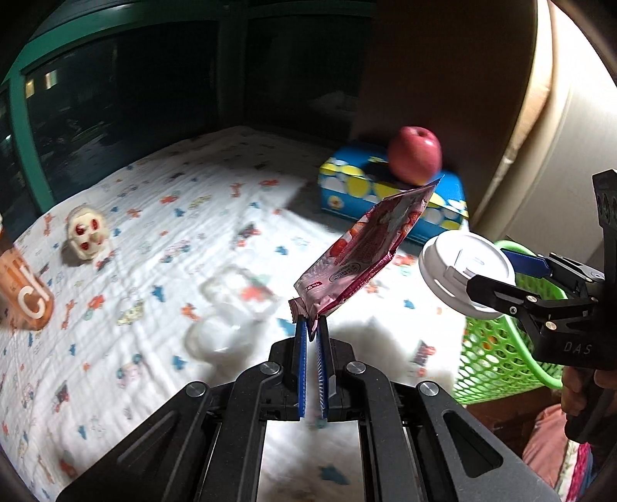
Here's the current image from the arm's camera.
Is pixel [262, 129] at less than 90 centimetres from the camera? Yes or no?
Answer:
Yes
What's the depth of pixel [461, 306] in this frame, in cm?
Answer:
14 centimetres
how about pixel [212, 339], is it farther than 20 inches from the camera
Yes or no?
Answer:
No
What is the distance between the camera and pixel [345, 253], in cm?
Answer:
13 centimetres
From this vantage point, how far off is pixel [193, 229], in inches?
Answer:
13 inches
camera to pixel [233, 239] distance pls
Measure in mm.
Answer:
331 millimetres
